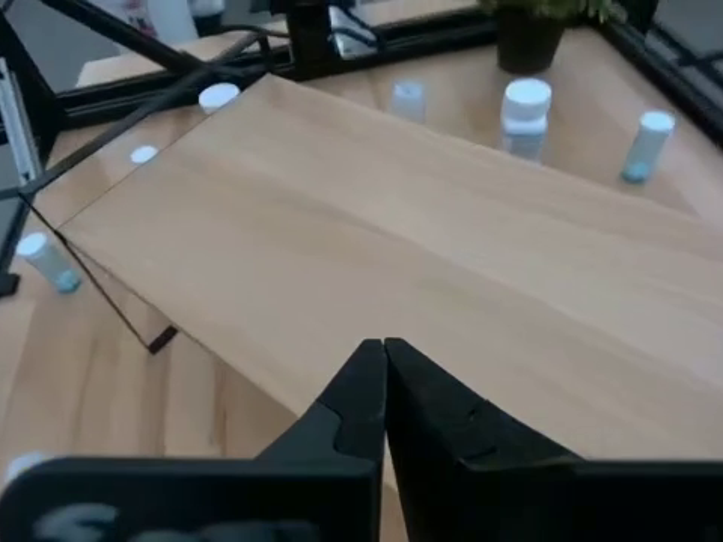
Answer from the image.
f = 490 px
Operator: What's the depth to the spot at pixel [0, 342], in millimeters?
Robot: about 420mm
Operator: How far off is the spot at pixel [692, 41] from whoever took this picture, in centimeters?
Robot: about 204.5cm
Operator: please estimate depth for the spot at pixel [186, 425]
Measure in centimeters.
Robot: about 35.8cm
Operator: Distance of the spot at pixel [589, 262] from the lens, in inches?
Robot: about 9.4in
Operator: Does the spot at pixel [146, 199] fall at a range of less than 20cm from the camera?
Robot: no
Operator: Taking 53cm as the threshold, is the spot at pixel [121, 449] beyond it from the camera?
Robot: no
